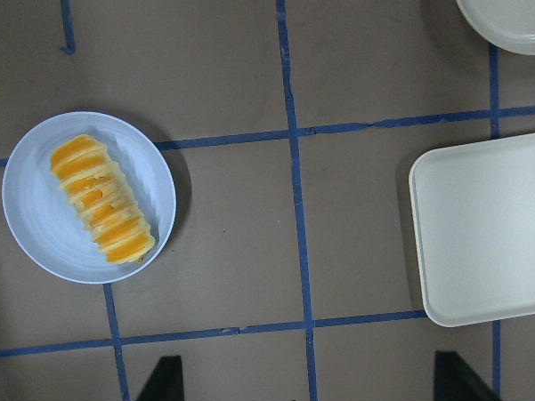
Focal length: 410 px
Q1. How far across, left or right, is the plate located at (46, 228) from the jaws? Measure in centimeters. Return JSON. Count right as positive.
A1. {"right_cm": -29.1}

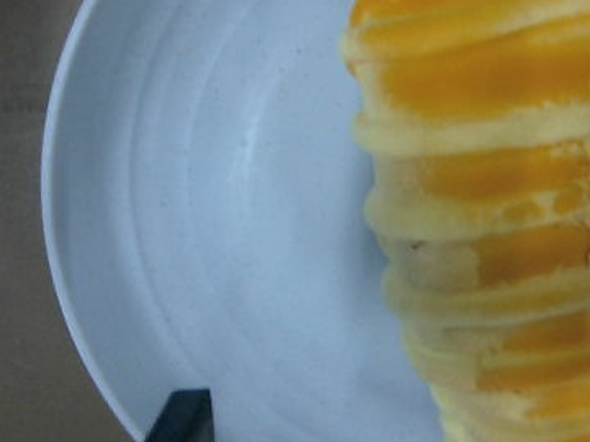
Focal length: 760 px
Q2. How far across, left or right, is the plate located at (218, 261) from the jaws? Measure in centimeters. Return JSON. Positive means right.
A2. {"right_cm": -5.6}

